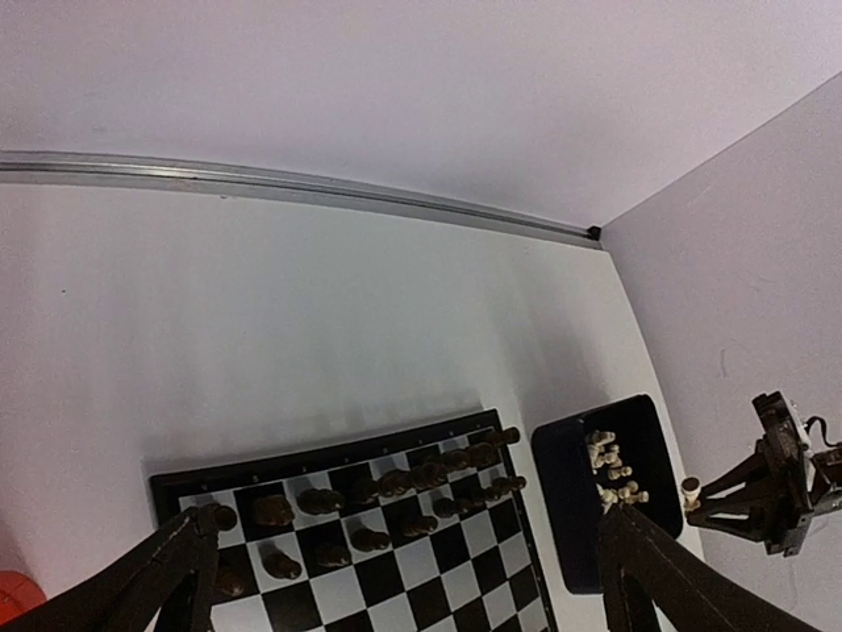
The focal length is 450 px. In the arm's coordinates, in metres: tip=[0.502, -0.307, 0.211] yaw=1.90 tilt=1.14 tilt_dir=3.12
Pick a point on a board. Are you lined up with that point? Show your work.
Board: pixel (471, 576)
Where the gripper would land if lowered straight down: (212, 539)
Gap right in the picture ≈ 0.187 m
Gap up in the picture ≈ -0.015 m
Picture right, in the arm's axes = (cos(yaw), sin(yaw)) = (cos(1.90), sin(1.90)) = (-0.323, 0.946)
Picture up, in the arm's axes = (-sin(yaw), cos(yaw)) = (-0.946, -0.323)
Move = gap right * picture right + gap up * picture up = 0.187 * (-0.323, 0.946) + (-0.015) * (-0.946, -0.323) = (-0.046, 0.182) m
Target = tip + move = (0.502, -0.307) + (-0.046, 0.182) = (0.456, -0.125) m
Length of the move = sqrt((-0.046)^2 + 0.182^2) = 0.188 m
Lined up (within 0.02 m)? 0.188 >= 0.02, so no
